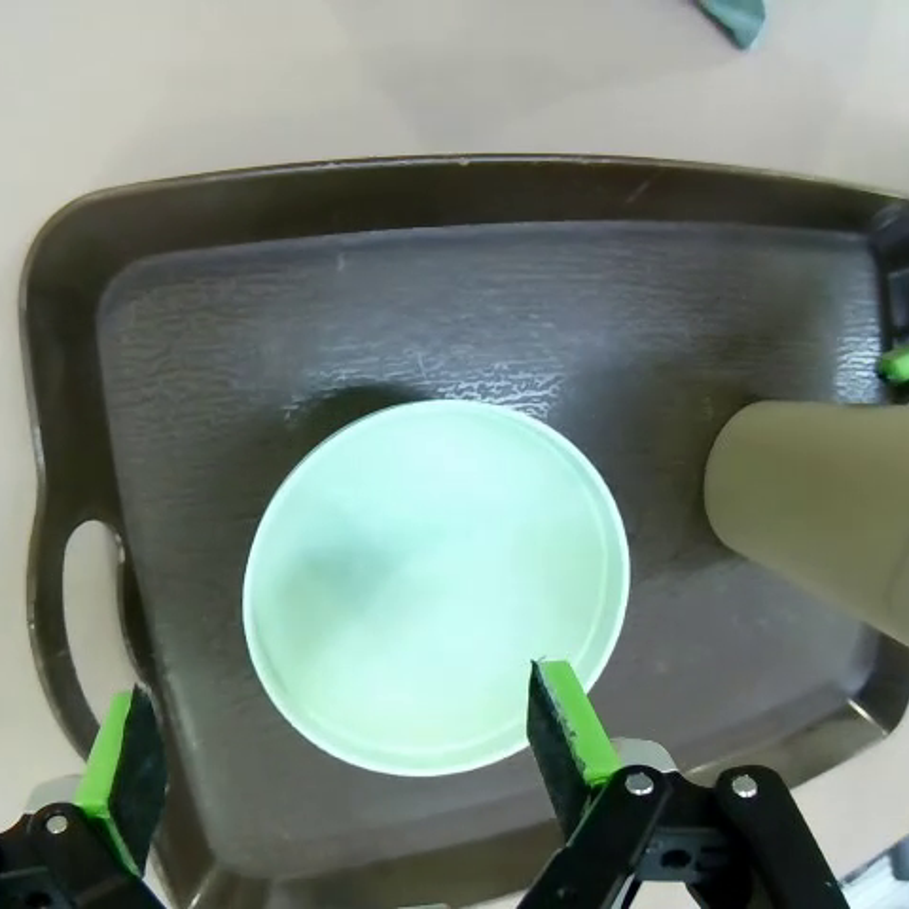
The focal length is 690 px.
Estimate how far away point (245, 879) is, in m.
0.254
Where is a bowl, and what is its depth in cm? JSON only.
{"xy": [438, 582], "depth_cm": 23.8}
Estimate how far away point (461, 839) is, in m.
0.271
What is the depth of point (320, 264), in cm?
22.4
